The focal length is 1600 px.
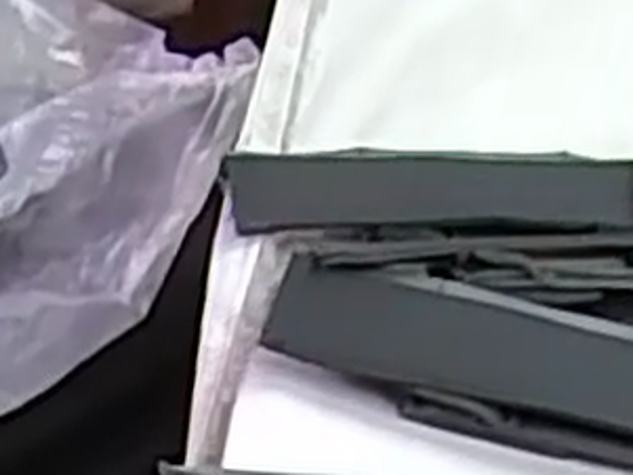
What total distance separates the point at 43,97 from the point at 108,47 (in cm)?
6.9

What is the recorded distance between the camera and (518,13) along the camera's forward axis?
2.097ft

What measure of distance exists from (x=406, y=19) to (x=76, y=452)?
36.5 centimetres

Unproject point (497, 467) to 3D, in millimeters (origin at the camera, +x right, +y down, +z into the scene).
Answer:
(55, 71, 502)

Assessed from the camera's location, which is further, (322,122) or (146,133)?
(146,133)

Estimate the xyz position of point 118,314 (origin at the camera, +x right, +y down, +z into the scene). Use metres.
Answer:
(-0.119, 0.047, 0.961)

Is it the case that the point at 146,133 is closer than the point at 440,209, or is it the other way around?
the point at 440,209

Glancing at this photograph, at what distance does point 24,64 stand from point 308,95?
0.534 meters

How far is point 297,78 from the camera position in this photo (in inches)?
24.59

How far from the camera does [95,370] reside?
931mm

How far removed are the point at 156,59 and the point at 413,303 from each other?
0.545 m

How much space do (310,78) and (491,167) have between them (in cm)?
7.9

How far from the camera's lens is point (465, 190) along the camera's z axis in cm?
59.0

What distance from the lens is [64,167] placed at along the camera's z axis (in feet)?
3.251

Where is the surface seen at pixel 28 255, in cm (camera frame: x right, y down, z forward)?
(-18.0, 1.1, 98.9)

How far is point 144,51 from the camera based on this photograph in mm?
1061

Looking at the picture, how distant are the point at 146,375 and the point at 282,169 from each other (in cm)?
36.8

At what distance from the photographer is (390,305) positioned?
524mm

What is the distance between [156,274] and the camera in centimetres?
97.8

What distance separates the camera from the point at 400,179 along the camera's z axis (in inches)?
23.47
